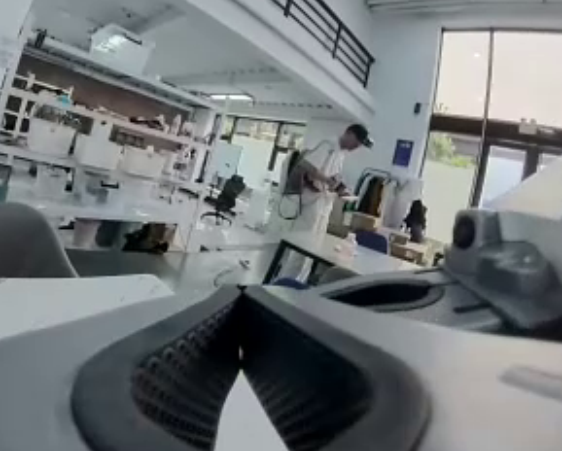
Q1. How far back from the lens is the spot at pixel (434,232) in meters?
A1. 4.89 m

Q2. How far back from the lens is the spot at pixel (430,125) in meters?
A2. 4.81 m

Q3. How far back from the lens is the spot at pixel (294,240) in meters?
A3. 1.91 m

